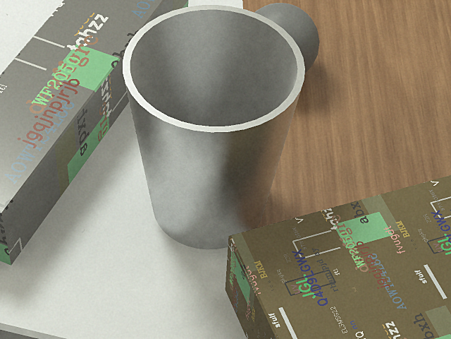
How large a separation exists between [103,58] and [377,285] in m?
0.175

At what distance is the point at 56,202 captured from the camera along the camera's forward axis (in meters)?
0.511

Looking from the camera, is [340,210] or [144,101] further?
[340,210]

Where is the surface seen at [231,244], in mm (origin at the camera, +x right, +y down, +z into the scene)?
(2, 31, 452)

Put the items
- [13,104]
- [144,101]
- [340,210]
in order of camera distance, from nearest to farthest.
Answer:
[144,101]
[340,210]
[13,104]

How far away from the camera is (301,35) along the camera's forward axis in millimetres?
541

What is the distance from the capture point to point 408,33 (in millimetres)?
597

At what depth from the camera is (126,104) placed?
553 millimetres

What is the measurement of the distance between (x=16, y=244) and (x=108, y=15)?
127 millimetres

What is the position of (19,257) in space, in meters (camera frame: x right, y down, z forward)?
(-0.091, 0.039, 0.491)

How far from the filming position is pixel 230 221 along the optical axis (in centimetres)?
48.0

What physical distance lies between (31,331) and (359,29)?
24.8cm

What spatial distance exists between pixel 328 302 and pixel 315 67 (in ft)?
0.585

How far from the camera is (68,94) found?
50.7 cm

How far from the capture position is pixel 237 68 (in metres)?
0.487

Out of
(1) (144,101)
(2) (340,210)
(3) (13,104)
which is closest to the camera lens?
(1) (144,101)

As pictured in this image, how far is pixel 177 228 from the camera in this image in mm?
489

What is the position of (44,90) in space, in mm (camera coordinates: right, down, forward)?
(-83, -36, 509)

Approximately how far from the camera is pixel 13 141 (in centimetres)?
48.7

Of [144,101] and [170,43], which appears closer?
[144,101]

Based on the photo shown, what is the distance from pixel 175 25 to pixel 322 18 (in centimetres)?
15.4

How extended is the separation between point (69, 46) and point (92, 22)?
20 millimetres
